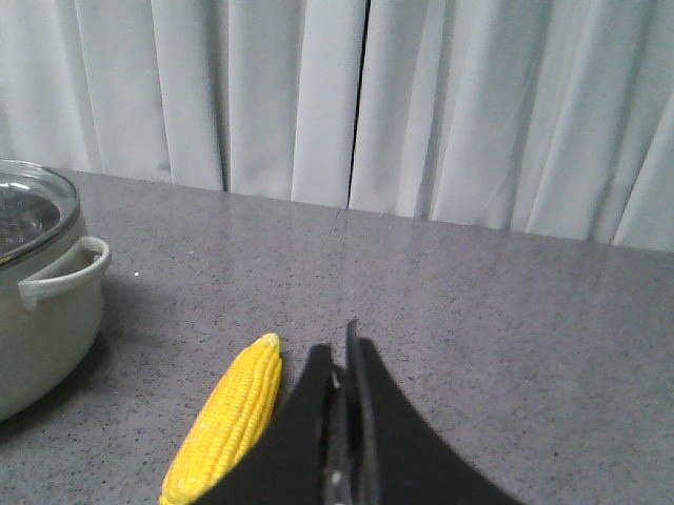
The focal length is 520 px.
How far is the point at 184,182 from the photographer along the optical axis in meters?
0.824

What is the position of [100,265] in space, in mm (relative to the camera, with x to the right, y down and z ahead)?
(-167, 18, 373)

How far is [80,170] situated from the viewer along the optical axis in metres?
0.857

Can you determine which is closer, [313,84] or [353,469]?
[353,469]

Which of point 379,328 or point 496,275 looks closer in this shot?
point 379,328

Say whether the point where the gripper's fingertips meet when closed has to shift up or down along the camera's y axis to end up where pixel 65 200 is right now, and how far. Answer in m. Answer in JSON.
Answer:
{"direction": "up", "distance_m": 0.065}

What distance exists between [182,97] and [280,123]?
14.8 centimetres

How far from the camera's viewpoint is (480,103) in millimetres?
690

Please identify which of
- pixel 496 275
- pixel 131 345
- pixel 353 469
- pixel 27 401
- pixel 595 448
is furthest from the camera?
pixel 496 275

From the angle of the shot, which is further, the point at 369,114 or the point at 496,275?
the point at 369,114

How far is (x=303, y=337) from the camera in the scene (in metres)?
0.512

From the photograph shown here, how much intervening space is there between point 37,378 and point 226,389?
0.455 feet

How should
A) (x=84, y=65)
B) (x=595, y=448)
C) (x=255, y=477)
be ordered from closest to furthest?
1. (x=255, y=477)
2. (x=595, y=448)
3. (x=84, y=65)

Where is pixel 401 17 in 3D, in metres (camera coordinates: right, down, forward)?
(0.086, -0.282, 0.659)

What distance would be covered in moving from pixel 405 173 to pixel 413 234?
0.305ft

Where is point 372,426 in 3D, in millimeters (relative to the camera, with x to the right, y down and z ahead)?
(6, 28, 79)

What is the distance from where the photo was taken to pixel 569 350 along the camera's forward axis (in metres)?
0.524

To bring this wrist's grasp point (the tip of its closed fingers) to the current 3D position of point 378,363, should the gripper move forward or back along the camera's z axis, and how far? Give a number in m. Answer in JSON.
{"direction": "back", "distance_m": 0.018}

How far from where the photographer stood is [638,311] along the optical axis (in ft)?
1.969

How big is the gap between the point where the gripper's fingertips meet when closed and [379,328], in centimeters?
42.3

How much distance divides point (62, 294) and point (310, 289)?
26.8 centimetres

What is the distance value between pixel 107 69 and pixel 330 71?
335 mm

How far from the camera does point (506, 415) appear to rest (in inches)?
17.34

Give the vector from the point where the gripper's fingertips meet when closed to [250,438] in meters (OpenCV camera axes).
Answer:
(-0.060, 0.102, 0.237)

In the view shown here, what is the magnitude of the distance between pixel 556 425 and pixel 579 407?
0.120 feet

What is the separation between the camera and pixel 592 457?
40.9 cm

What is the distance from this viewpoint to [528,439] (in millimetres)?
419
